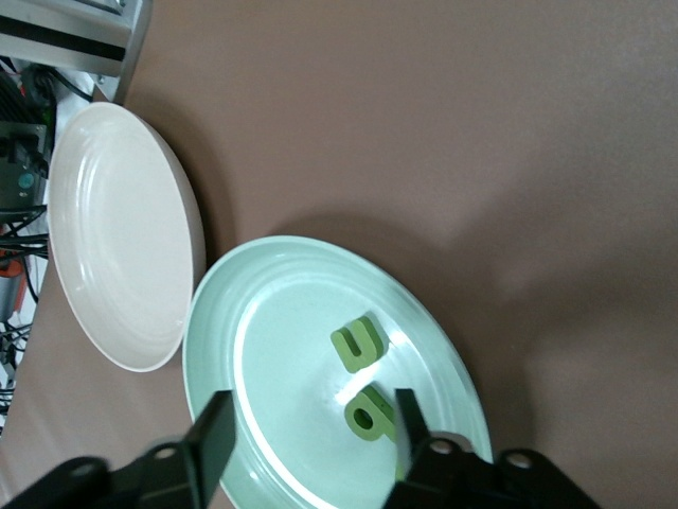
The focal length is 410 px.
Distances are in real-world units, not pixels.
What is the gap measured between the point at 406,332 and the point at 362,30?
14.5 cm

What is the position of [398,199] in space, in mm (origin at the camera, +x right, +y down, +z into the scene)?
(28, -27, 197)

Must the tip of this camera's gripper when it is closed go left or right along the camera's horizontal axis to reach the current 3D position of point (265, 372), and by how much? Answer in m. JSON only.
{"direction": "left", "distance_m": 0.037}

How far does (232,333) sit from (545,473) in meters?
0.203

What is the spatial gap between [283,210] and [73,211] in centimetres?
22.3

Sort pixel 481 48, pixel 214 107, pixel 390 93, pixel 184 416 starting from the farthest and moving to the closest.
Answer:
pixel 184 416 → pixel 214 107 → pixel 390 93 → pixel 481 48

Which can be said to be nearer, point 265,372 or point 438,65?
point 438,65

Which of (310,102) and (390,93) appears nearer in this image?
(390,93)

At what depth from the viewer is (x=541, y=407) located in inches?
6.93

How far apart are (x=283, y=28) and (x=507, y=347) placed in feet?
0.643

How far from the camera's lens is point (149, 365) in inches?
11.70

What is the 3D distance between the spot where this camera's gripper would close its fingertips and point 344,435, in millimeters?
83

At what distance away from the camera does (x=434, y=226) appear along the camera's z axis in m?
0.189

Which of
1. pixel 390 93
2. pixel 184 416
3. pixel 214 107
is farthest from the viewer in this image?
pixel 184 416

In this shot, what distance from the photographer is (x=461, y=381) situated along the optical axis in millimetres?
171

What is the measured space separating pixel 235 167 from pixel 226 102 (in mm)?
39

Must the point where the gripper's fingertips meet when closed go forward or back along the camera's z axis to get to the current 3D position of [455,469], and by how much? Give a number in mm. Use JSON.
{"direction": "back", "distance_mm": 61}

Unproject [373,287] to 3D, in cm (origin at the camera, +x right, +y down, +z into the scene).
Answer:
(1.5, 1.5, 19.7)

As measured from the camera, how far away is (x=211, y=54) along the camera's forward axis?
24.9 centimetres

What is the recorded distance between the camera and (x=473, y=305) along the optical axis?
0.608 feet

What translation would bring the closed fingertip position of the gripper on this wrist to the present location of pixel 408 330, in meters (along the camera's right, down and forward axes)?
(0.043, -0.024, 0.032)

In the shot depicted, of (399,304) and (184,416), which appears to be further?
(184,416)

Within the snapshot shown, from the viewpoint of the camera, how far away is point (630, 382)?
0.513 ft

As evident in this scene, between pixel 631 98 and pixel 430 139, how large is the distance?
74 millimetres

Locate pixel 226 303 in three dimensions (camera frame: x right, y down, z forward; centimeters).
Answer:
(-7.1, 2.9, 25.3)

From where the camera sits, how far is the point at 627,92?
142mm

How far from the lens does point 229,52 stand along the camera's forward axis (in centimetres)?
24.0
